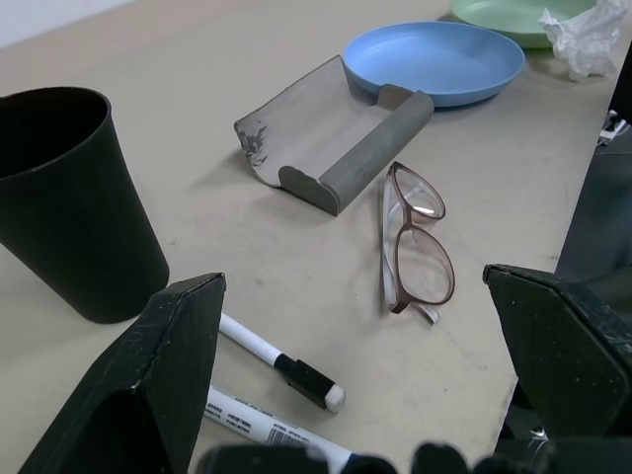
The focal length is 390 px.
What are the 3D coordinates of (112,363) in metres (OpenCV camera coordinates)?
(-0.033, 0.020, 0.062)

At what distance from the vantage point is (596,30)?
1.261ft

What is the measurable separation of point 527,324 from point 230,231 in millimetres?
214

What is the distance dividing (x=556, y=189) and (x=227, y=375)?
0.873 feet

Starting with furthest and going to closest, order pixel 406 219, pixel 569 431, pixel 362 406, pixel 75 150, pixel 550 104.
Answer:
1. pixel 550 104
2. pixel 406 219
3. pixel 362 406
4. pixel 75 150
5. pixel 569 431

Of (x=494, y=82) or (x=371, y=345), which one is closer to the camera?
(x=371, y=345)

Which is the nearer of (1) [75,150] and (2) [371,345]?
(1) [75,150]

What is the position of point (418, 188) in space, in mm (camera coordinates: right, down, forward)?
(77, -38, 291)

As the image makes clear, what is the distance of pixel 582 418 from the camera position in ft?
0.224

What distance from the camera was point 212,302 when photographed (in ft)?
0.308

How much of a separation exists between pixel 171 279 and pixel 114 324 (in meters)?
0.041

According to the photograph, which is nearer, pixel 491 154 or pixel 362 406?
pixel 362 406

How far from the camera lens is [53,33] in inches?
20.91

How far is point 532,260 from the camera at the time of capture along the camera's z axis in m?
0.247

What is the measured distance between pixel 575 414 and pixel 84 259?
19.9 centimetres

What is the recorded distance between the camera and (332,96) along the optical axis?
369 mm

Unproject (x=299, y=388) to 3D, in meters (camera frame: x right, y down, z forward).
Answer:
(-0.008, 0.074, 0.193)

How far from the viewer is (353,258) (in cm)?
25.3

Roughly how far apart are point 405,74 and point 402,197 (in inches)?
7.84

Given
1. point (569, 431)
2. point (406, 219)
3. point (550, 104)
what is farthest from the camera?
point (550, 104)

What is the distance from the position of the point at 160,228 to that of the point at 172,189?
0.040 m

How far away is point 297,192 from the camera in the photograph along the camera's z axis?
0.285 m

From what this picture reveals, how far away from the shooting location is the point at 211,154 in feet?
1.068
